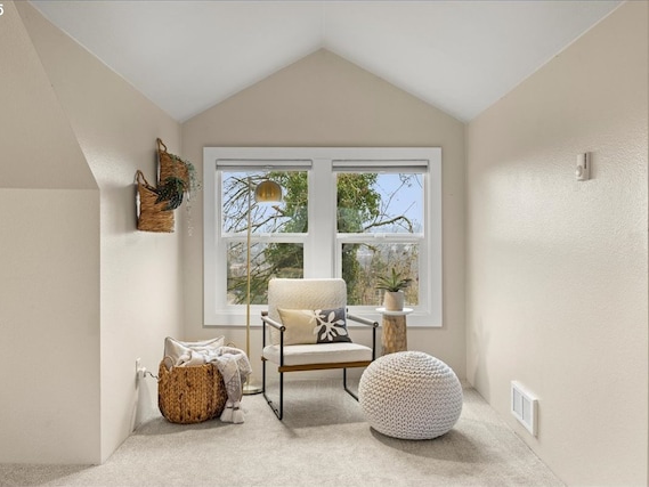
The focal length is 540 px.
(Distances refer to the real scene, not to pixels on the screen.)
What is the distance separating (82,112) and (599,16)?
2.36m

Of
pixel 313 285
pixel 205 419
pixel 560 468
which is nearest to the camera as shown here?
pixel 560 468

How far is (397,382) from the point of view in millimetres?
3046

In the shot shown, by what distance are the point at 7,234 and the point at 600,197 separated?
110 inches

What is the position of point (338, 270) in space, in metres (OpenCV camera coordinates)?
(0.11, 0.23, 4.51)

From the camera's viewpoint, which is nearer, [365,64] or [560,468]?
[560,468]

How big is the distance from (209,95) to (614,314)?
315 centimetres

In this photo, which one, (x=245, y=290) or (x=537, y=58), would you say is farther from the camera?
(x=245, y=290)

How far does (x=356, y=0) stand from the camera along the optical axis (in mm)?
3238

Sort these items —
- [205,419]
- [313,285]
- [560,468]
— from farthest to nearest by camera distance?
[313,285] → [205,419] → [560,468]

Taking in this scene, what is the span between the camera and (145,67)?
10.2ft

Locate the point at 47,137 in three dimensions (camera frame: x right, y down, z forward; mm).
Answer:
(-1298, -496, 2493)

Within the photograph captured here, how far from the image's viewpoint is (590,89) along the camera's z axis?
235 cm

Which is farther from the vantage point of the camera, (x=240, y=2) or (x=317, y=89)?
(x=317, y=89)

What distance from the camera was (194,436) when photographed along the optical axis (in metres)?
3.14

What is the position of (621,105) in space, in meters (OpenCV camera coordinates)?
(1.15, -0.54, 2.10)

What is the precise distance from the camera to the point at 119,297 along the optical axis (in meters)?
2.99

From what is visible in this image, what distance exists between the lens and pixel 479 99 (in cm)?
376

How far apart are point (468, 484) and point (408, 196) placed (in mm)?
2517

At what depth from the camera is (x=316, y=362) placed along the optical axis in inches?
139

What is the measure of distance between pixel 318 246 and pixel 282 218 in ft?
1.29

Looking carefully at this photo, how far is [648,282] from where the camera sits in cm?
195

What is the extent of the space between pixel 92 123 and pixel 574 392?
104 inches
